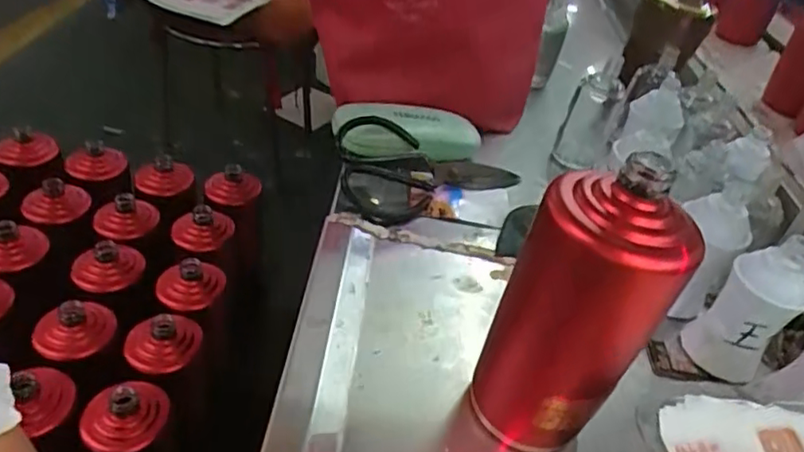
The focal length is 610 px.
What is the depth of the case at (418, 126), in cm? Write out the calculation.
Opposite edges: (331, 128), (479, 133)
Actual span: about 15.1 cm
Span in pixels = sqrt((479 - 331)^2 + (133 - 128)^2) = 148 px
Depth = focal length * actual span / span in pixels = 610 * 15.1 / 148 = 62.2 cm
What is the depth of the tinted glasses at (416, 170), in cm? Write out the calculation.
Opposite edges: (348, 120), (508, 187)
Actual span: about 16.8 cm
Span in pixels = sqrt((508 - 348)^2 + (187 - 120)^2) = 173 px
Depth = focal length * actual span / span in pixels = 610 * 16.8 / 173 = 59.2 cm
